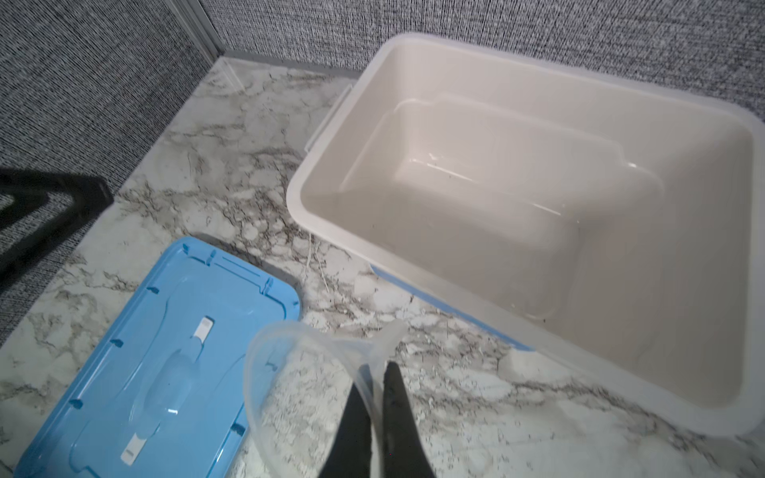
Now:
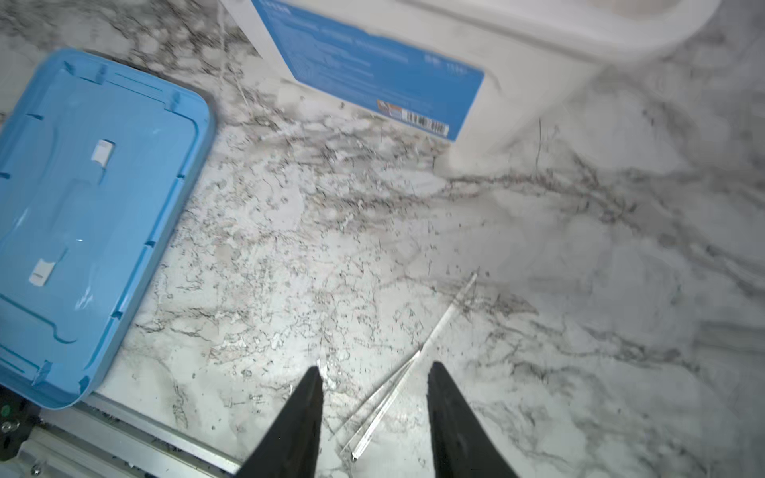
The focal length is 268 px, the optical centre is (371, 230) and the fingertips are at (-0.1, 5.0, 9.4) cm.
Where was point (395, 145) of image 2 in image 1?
[460, 343]
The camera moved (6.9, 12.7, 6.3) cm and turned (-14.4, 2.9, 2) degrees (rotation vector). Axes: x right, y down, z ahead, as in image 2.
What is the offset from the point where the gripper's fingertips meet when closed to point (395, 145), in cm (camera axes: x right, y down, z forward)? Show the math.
Same point in image 1: (460, 343)
Lens distortion: small, but non-square pixels can throw off triangulation
Depth ≈ 29.0 cm
Right of the camera ≈ 2.5 cm
Down from the camera ≈ -8.6 cm
Offset = (right, down, depth) − fingertips = (2.5, -8.6, 29.0) − (-0.1, 5.0, 9.4) = (2.6, -13.6, 19.6) cm
Between the fingers? no
